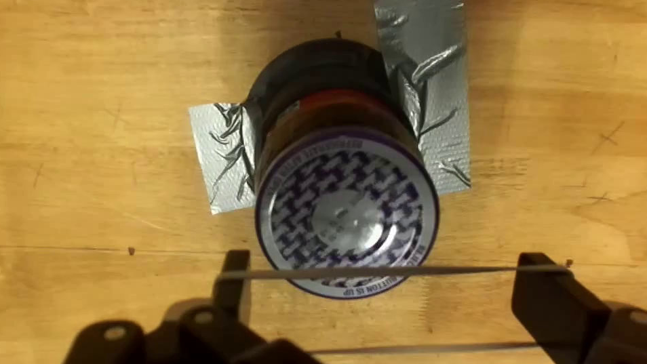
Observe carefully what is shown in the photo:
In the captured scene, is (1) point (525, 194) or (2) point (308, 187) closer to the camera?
(2) point (308, 187)

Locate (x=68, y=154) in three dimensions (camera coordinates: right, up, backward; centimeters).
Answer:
(-16.1, 1.8, -30.6)

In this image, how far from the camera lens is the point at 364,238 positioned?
0.190 metres

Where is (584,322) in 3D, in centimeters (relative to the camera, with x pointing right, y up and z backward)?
(6.5, -3.5, -12.8)

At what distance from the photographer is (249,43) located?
0.944ft

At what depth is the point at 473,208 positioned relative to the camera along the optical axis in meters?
0.327

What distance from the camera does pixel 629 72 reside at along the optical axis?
0.986ft

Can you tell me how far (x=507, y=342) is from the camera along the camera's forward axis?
1.189ft

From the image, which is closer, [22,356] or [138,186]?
[138,186]

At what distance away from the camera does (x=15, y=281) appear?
33.4 cm

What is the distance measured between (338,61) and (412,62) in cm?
4.7

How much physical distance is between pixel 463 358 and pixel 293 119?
9.86 inches

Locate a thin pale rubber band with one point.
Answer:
[465,270]

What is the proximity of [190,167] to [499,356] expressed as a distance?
0.258 m

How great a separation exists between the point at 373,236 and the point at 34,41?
0.765ft

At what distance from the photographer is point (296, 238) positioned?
19.0 centimetres

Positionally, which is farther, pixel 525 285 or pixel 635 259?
pixel 635 259

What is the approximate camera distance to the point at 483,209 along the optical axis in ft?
1.072
